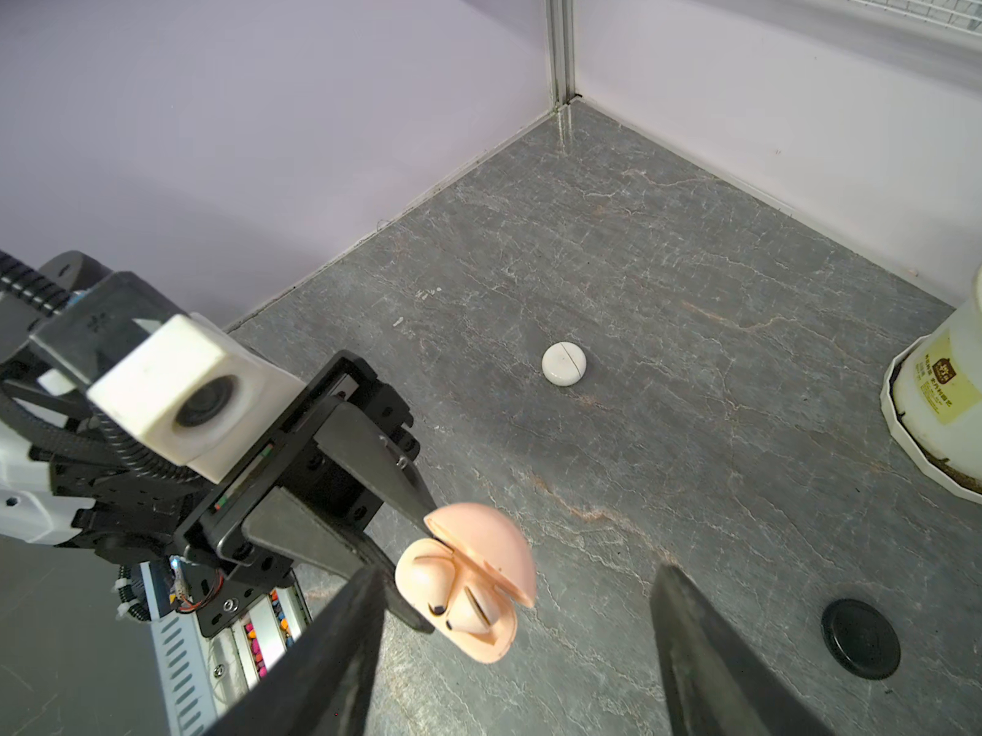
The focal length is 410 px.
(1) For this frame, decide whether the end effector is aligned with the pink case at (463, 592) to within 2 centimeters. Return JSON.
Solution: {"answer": false}
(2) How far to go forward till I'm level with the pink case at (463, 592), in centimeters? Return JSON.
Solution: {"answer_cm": 2.9}
